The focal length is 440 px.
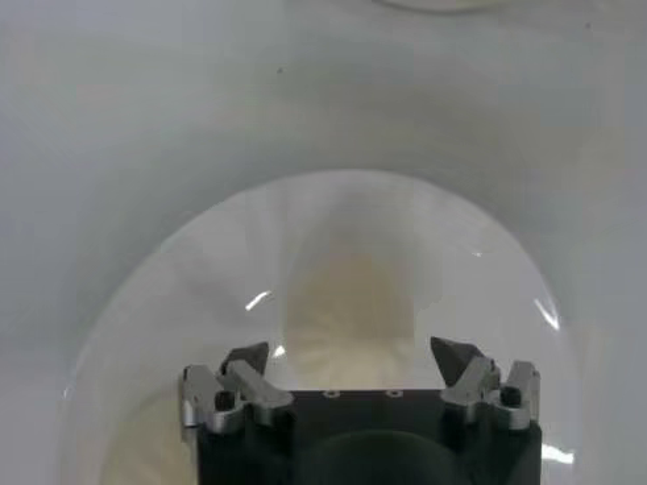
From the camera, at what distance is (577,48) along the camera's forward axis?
0.302 meters

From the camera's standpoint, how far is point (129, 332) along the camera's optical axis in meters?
0.225

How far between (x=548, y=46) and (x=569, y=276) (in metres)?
0.161

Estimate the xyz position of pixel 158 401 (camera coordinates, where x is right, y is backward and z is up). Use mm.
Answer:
(-90, -236, -87)

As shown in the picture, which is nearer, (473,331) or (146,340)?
(146,340)

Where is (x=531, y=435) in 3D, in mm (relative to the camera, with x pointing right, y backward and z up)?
(71, -143, -65)

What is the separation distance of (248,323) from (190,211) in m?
0.071

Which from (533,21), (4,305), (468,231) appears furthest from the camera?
(533,21)

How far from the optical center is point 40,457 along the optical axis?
228 millimetres

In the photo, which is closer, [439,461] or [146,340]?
[439,461]

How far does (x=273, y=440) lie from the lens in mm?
142

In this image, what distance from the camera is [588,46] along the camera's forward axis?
0.999 feet

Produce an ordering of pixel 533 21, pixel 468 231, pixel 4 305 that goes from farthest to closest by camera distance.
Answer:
pixel 533 21 > pixel 468 231 > pixel 4 305

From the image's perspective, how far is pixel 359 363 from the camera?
266 millimetres

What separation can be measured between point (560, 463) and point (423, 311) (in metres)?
0.156

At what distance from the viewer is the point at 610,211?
312mm

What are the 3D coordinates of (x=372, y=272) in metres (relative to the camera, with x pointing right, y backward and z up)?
(0.030, -0.263, -0.018)

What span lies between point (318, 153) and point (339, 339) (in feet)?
0.368

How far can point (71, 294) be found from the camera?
0.231 m

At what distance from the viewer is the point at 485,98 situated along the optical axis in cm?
28.6

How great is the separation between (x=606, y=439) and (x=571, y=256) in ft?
0.469

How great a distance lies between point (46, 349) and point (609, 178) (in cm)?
37.8

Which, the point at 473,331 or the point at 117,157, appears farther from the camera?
the point at 473,331
